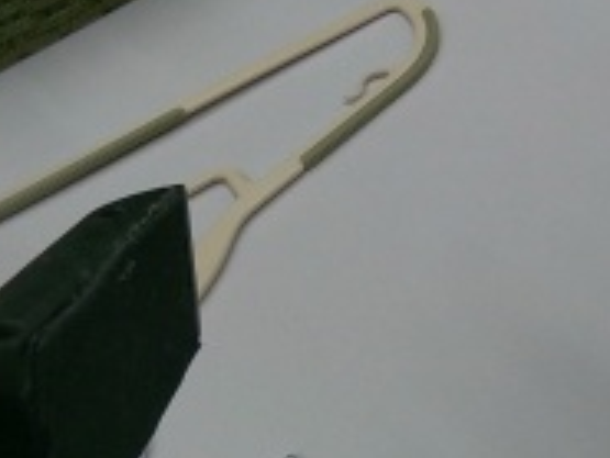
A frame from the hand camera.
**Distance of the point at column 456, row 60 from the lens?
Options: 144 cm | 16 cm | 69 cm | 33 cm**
33 cm

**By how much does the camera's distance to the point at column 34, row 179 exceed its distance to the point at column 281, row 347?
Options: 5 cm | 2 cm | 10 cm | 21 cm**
10 cm

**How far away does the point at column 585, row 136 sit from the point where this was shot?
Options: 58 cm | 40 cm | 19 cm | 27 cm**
27 cm

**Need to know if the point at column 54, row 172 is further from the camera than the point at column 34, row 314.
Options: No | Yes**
Yes

